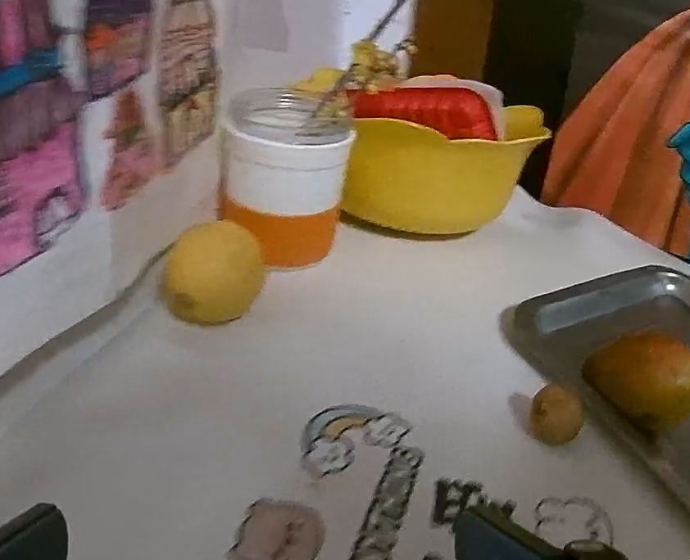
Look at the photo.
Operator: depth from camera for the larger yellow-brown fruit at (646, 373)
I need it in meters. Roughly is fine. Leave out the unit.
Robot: 0.29
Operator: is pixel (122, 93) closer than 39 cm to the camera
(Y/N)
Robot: Y
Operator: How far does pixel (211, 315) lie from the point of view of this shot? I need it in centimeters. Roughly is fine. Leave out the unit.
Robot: 32
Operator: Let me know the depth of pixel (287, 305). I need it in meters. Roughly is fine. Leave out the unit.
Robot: 0.37
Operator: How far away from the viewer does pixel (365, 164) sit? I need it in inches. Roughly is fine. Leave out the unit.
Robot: 17
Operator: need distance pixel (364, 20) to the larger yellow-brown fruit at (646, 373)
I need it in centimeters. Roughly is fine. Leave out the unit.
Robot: 45
